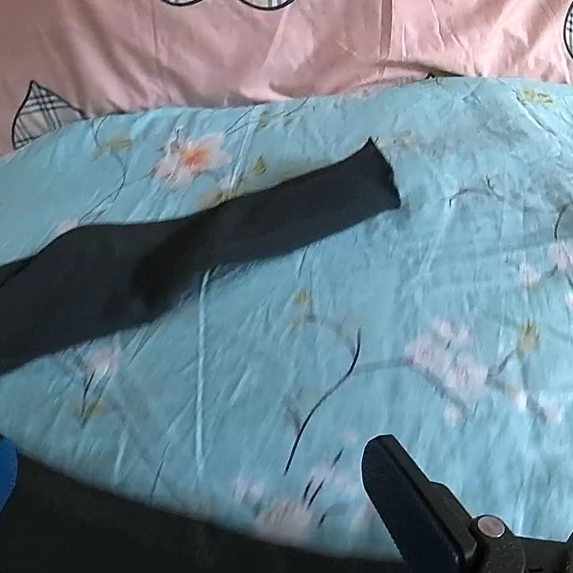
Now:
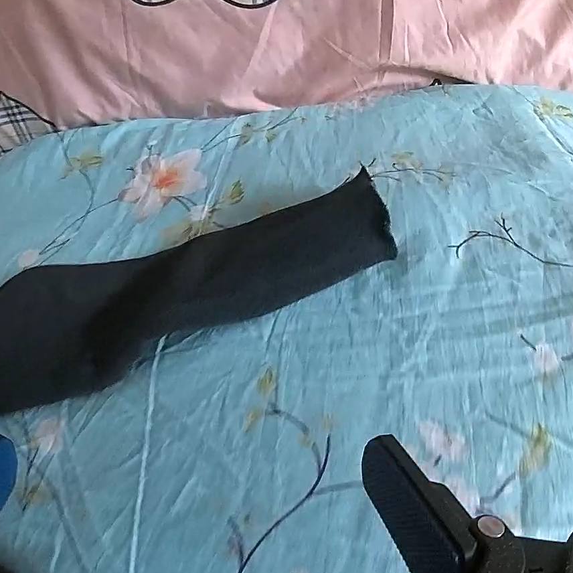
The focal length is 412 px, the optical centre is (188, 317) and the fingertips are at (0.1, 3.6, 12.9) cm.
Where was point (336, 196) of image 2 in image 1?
[349, 161]
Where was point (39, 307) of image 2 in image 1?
[83, 262]
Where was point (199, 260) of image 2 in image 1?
[235, 212]
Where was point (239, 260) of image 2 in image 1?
[270, 210]
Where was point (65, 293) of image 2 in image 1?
[109, 248]
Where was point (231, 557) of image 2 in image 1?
[289, 428]
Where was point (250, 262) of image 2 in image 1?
[279, 212]
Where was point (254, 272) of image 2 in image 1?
[283, 219]
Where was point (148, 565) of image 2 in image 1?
[215, 444]
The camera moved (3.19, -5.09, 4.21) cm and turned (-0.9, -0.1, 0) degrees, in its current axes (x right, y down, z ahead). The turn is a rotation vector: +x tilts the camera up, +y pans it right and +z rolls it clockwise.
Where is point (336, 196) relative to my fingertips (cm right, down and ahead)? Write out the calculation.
Match in image 1: (349, 161)
Lens distortion: too large to triangulate
Estimated depth ≈ 25.2 cm
Right of the camera ≈ 9.8 cm
Down from the camera ≈ -8.0 cm
Offset = (right, down, depth) − fingertips = (9.8, -8.0, 25.2) − (0.1, 3.6, 12.9) = (9.7, -11.6, 12.3) cm
If I closed now, would that point be between the fingertips? no
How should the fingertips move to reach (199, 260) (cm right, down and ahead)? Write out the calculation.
Match in image 1: (235, 212)
Lens distortion: small
Corrected for the turn = (235, 212) rotated by (0.9, 0.1, 0) degrees = (236, 205)
Parallax in y = 205 − 260 = -55 px
Pixels from centre = 205 − 317 = -112 px
Depth = (focal length × move down − pixels from centre × move ahead) ÷ parallax = (412 × (-5.09) − (-112) × 4.21) ÷ (-55) = (-2097.08 − (-471.52)) ÷ (-55) = -1625.56 ÷ (-55) = 29.6 cm
Right of the camera = (x − centre x) × depth ÷ focal length = (199 − 188) × 29.6 ÷ 412 = 0.8 cm
Down from the camera = (y − centre y) × depth ÷ focal length = (260 − 317) × 29.6 ÷ 412 = -4.1 cm
Offset = (right, down, depth) − fingertips = (0.8, -4.1, 29.6) − (0.1, 3.6, 12.9) = (0.7, -7.7, 16.7) cm
If I closed now, would that point be between the fingertips? no
